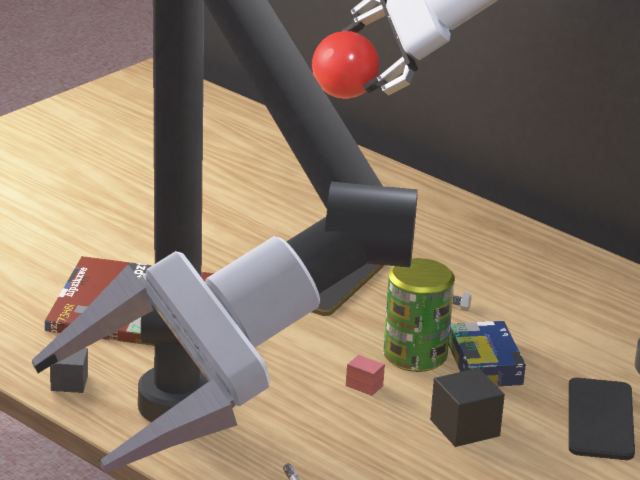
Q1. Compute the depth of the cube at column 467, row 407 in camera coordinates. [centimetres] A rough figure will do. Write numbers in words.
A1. two hundred fourteen centimetres

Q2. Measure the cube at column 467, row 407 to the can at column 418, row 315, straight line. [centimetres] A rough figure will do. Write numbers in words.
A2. fifteen centimetres

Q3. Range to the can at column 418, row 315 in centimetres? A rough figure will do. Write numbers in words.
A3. two hundred twenty-four centimetres

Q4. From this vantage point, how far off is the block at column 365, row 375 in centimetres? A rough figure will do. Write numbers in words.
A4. two hundred twenty-three centimetres

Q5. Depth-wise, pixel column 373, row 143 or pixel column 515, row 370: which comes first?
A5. pixel column 515, row 370

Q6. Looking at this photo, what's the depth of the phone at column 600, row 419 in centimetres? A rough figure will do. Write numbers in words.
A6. two hundred twenty centimetres

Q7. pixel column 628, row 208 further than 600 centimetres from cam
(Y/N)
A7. N

